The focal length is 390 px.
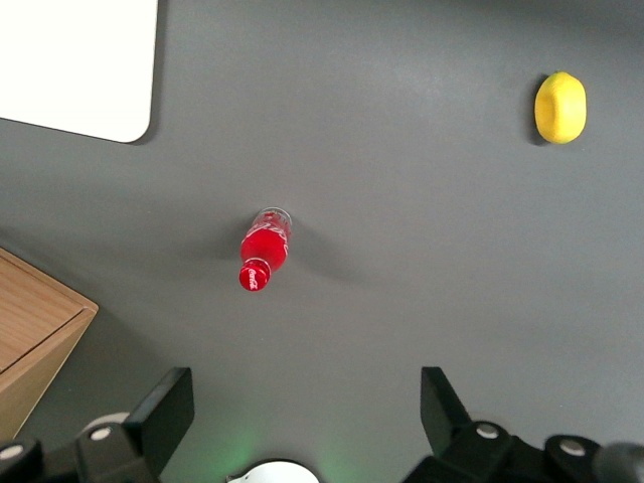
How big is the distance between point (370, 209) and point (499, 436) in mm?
459

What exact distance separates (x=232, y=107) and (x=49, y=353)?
38.0cm

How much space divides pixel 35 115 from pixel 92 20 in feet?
0.457

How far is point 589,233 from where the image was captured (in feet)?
1.854

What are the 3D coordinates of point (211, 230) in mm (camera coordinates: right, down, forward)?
(-161, -15, 544)

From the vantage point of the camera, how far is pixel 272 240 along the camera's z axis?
0.422m

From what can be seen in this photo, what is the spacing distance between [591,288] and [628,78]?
299 mm

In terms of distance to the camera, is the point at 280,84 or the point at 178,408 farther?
the point at 280,84

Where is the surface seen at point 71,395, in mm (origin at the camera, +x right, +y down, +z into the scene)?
(-413, 250, 623)

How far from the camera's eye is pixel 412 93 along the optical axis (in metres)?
0.496

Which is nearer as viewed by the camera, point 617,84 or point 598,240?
point 617,84

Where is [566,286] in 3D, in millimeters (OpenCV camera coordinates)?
(368, 68, 591)

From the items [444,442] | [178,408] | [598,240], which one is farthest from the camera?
[598,240]

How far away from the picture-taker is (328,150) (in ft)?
1.691

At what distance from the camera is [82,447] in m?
0.094

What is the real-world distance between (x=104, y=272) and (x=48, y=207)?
11.3 cm

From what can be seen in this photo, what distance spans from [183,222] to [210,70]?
20.3cm

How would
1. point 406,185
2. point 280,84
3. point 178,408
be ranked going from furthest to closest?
point 406,185 > point 280,84 > point 178,408

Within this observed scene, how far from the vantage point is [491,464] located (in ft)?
0.271

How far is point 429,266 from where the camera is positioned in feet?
1.876

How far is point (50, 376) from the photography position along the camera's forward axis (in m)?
0.552

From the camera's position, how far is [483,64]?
48.9cm

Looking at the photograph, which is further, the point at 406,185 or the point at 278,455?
the point at 278,455
